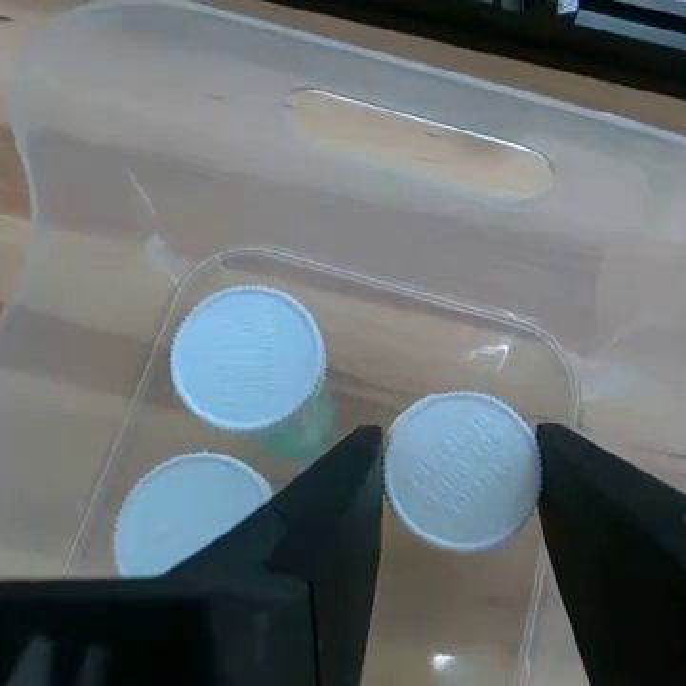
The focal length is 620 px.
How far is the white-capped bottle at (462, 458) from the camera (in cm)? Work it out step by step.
Real size ≈ 2.6 cm
Edge pixels: (462, 391), (462, 551)
Size in the image = 551 − 391 = 160 px
Depth = focal length × real size ÷ size in the image = 620 × 2.6 ÷ 160 = 10.1 cm
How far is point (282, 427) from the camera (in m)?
0.110
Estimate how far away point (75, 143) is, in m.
0.189
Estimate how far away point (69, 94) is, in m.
0.194
